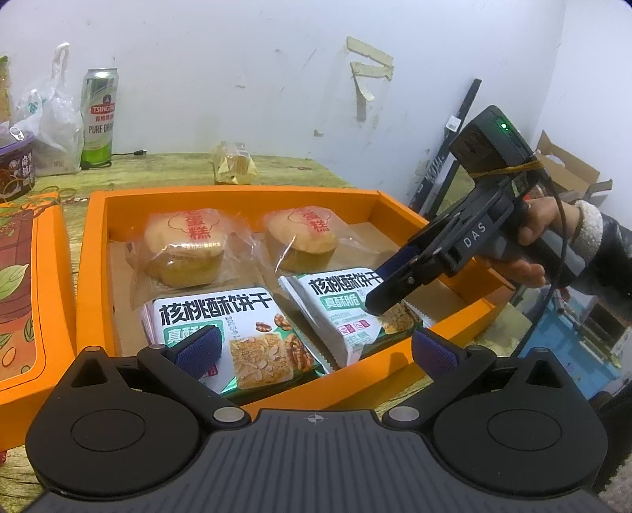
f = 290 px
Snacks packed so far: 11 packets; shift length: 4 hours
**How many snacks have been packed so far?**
11 packets

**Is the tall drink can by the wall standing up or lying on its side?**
The can is standing upright.

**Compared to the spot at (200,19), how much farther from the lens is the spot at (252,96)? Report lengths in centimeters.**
15.6 cm.

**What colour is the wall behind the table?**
The wall is white.

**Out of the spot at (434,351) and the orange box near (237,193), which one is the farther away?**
The orange box near (237,193).

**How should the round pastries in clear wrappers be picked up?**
Gently, without squeezing them.

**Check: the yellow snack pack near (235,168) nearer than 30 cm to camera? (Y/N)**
N.

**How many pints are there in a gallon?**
There are eight pints in a gallon.

